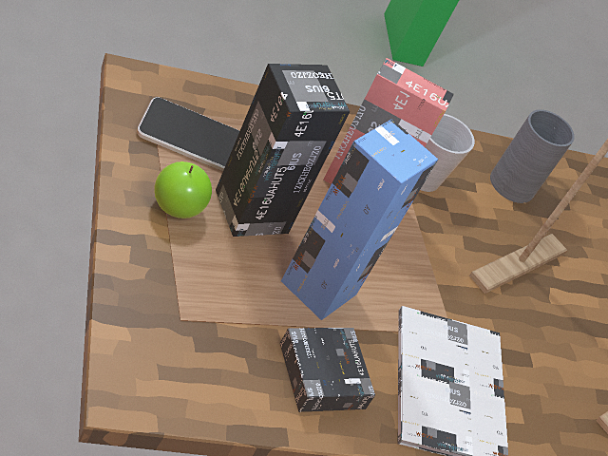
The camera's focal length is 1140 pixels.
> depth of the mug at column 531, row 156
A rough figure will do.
Approx. 1.5 metres
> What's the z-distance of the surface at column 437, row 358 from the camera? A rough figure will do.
Approx. 1.3 metres
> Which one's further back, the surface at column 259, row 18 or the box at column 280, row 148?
The surface at column 259, row 18
